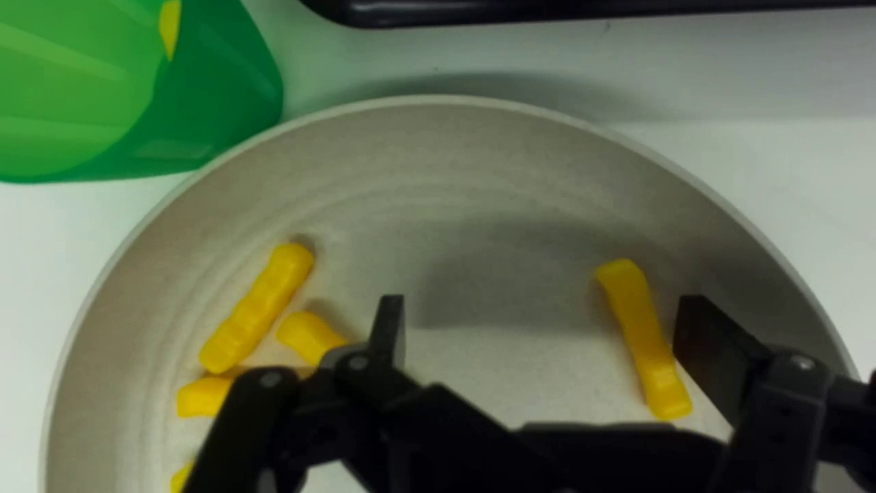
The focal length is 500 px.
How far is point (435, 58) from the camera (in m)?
0.177
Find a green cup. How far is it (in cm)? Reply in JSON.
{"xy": [226, 96], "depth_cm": 13.5}
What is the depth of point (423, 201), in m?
0.170
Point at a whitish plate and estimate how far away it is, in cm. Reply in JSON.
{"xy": [439, 113], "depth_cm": 14.4}
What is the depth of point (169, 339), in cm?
18.0
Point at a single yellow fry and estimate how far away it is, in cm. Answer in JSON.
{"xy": [644, 335], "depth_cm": 16.4}
